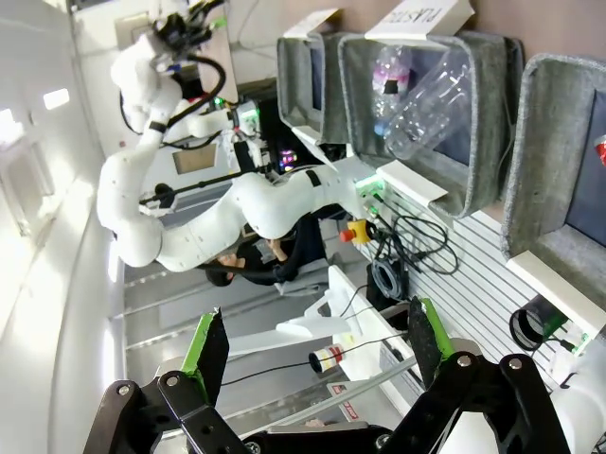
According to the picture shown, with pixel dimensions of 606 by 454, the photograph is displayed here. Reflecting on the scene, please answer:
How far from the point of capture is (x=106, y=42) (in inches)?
147.53

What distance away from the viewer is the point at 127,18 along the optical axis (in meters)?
3.691

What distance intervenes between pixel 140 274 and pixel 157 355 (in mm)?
1289

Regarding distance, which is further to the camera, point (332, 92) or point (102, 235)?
point (102, 235)

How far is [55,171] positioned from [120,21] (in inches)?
99.39

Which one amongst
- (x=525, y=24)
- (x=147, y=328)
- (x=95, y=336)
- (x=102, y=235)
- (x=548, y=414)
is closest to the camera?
(x=548, y=414)

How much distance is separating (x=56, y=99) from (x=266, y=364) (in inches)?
143.34

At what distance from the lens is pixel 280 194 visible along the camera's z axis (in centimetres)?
86.9

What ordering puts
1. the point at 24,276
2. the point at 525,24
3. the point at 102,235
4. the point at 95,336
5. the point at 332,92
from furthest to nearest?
the point at 102,235 → the point at 95,336 → the point at 24,276 → the point at 332,92 → the point at 525,24

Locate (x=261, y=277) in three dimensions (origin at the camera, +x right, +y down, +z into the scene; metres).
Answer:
(-0.285, 0.310, 2.395)

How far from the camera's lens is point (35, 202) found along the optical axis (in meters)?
2.260

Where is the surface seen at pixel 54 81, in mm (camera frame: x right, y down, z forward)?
(-2843, -1738, 2947)

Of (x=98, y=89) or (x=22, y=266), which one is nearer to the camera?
(x=22, y=266)

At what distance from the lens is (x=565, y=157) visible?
0.286 meters

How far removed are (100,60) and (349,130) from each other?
16.118ft

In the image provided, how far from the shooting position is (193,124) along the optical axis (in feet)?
5.612

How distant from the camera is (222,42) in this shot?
157.2cm

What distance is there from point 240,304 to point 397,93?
3.344m

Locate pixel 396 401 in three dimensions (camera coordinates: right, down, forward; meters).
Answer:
(0.314, 0.565, 1.037)

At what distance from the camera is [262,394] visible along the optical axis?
2.711 meters

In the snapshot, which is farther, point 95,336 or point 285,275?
point 95,336

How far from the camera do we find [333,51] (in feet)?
1.865

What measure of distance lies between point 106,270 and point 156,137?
3.357 m
